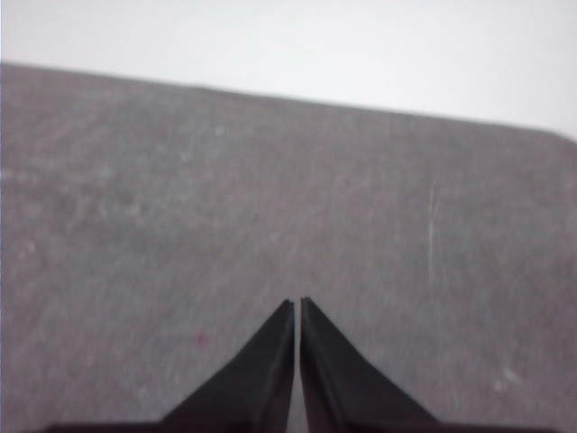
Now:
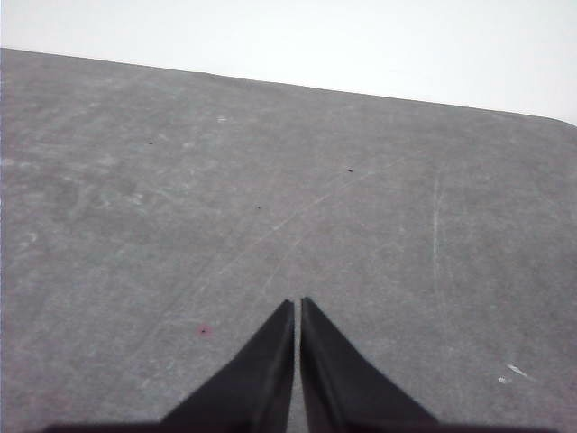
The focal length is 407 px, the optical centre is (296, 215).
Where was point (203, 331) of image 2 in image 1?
[200, 339]
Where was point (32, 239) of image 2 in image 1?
[30, 250]
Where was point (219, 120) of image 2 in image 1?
[216, 132]
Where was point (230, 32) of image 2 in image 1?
[227, 47]
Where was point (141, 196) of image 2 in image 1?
[138, 207]
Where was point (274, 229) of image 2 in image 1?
[271, 239]
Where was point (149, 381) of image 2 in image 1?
[146, 389]
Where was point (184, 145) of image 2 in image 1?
[182, 157]
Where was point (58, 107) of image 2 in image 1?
[57, 120]
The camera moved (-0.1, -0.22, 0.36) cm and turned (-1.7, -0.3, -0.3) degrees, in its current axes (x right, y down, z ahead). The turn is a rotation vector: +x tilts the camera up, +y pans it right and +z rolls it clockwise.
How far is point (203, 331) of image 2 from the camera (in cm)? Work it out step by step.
Match in image 1: (200, 339)
Lens distortion: small
With the camera's turn undone = (200, 339) rotated by (1.7, 0.3, 0.3) degrees = (202, 325)
Disparity in y = 325 - 331 = -6 px, too small to triangulate
Estimated depth ≈ 25.1 cm
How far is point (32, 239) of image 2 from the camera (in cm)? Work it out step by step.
Match in image 1: (30, 250)
Lens distortion: small
With the camera's turn undone = (30, 250) rotated by (1.7, 0.3, 0.3) degrees = (33, 236)
Disparity in y = 236 - 239 = -3 px, too small to triangulate
Estimated depth ≈ 30.5 cm
